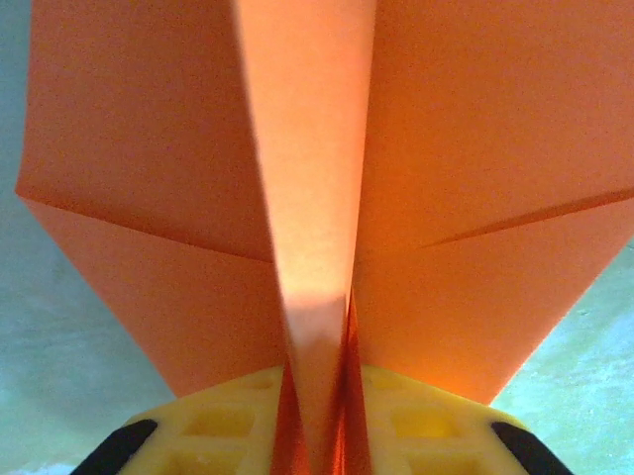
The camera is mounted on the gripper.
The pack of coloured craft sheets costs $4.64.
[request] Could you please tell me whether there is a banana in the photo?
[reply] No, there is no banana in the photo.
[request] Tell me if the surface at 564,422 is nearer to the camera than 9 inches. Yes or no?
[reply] Yes
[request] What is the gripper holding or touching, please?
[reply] A folded orange paper object
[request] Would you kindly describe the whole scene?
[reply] A folded orange object fills most of the view, with creased panels spreading out on both sides of a raised central fold. Yellow gripper fingers with black parts are at the bottom, and the background is a pale blue-green surface.
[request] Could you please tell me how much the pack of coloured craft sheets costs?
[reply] $4.64
